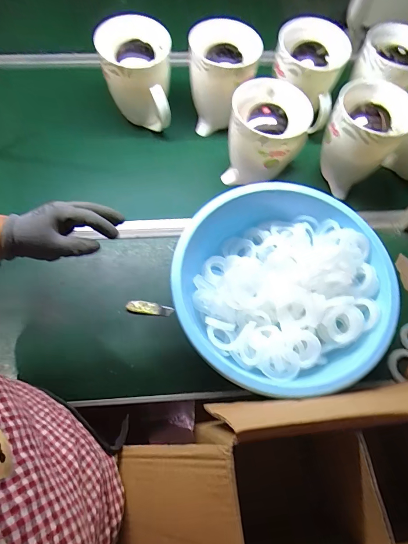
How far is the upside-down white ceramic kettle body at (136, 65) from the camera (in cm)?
75.9
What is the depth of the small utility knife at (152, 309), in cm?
66.4
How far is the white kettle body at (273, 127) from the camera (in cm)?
71.6
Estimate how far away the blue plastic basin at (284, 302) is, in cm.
60.1
